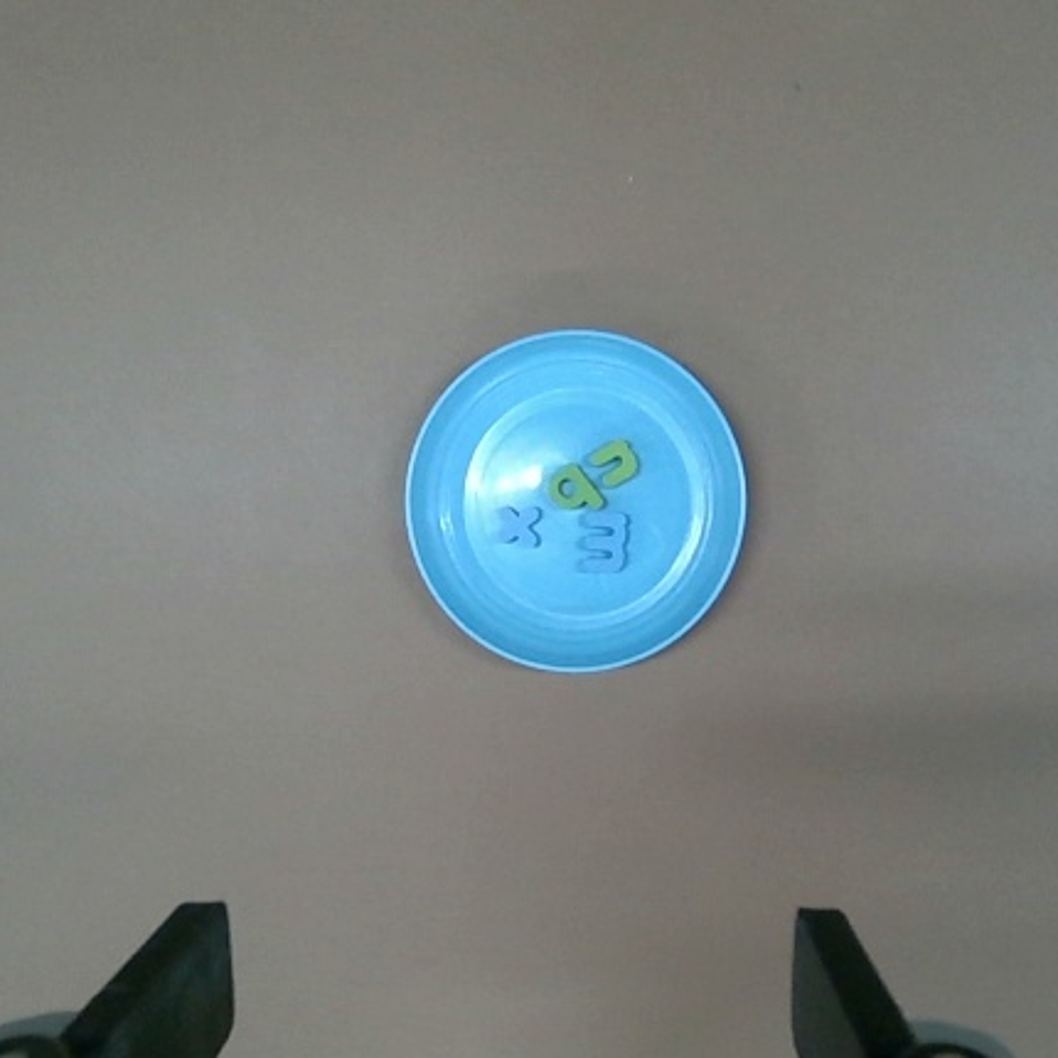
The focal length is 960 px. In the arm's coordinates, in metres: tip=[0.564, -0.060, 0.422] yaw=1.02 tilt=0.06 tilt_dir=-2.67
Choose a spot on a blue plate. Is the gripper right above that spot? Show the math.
Blue plate: pixel (576, 468)
Where the gripper would land: (590, 667)
Offset right in the picture ≈ -0.007 m
Offset up in the picture ≈ 0.118 m
Picture right, in the arm's axes = (cos(yaw), sin(yaw)) = (cos(1.02), sin(1.02)) = (0.523, 0.852)
Picture up, in the arm's axes = (-sin(yaw), cos(yaw)) = (-0.852, 0.523)
Move = offset right × picture right + offset up × picture up = -0.007 × (0.523, 0.852) + 0.118 × (-0.852, 0.523) = (-0.104, 0.056) m
Goal = tip + move = (0.564, -0.060) + (-0.104, 0.056) = (0.460, -0.004) m
Distance to move = √((-0.104)² + 0.056²) = 0.118 m
Lined up (within 0.02 m)? 0.118 ≥ 0.02, so no
